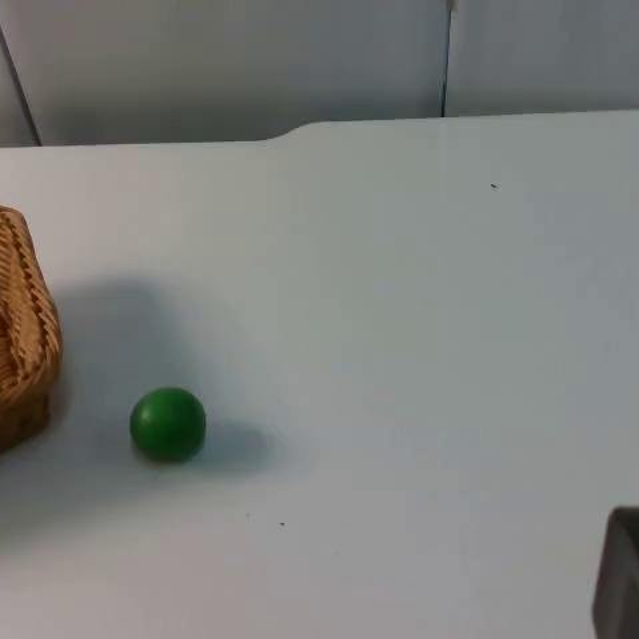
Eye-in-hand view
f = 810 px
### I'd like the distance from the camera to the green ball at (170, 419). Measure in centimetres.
46.7 cm

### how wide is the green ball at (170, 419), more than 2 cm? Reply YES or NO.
YES

